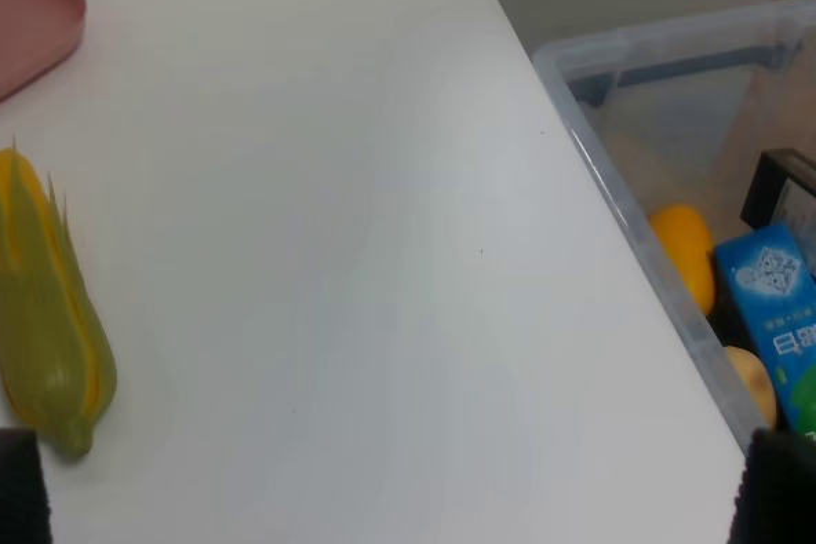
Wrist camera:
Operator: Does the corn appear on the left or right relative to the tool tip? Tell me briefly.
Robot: Relative to the gripper, the corn is on the left.
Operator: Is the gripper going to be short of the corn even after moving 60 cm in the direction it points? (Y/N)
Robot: N
